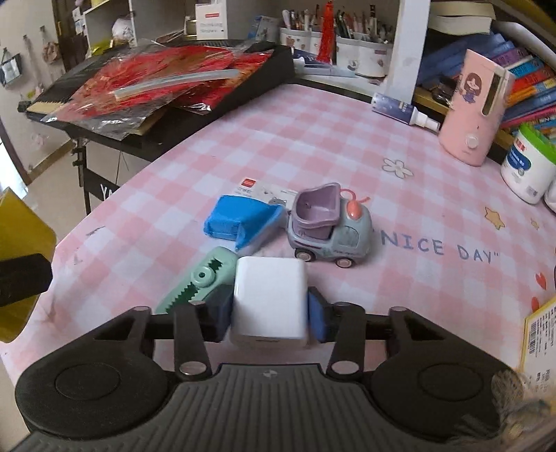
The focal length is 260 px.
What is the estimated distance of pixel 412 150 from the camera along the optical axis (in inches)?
11.59

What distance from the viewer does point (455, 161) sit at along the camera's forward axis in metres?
0.288

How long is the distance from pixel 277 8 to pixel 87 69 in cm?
62.5

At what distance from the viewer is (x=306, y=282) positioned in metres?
0.132

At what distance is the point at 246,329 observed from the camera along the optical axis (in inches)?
4.54

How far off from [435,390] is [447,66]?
525 mm

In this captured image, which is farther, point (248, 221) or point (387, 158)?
point (387, 158)

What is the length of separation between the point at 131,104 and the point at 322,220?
269 millimetres

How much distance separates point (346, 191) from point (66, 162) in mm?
2295

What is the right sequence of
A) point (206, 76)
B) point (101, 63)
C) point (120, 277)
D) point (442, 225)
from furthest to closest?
point (101, 63) > point (206, 76) > point (442, 225) > point (120, 277)

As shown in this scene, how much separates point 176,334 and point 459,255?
0.234m

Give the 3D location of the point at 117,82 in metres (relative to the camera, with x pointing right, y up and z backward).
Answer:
(-0.280, 0.275, -0.361)

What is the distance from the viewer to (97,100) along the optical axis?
0.282 m

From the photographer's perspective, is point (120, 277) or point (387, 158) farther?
point (387, 158)

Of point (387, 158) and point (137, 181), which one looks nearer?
point (137, 181)

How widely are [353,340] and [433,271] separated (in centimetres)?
15.5

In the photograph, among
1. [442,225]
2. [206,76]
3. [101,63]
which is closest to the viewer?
[442,225]

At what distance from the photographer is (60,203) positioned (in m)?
1.314

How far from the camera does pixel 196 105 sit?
296 millimetres

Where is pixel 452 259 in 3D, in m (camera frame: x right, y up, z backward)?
(0.162, -0.025, -0.186)

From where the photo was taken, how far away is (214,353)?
0.464ft

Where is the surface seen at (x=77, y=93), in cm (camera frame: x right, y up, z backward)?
(-46.6, 33.6, -43.4)

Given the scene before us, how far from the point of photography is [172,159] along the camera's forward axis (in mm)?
271
